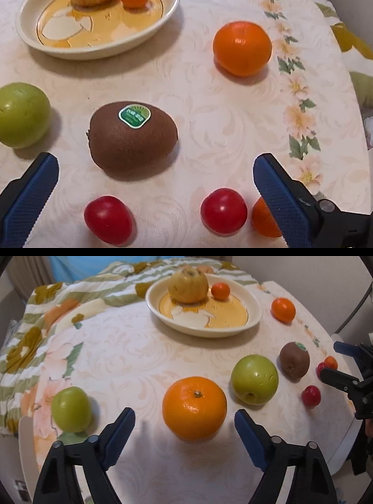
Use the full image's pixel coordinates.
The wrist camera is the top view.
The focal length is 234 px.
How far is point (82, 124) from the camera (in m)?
0.195
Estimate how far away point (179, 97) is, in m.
0.211
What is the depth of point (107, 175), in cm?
16.9
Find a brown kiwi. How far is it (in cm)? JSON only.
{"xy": [133, 140], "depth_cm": 14.6}
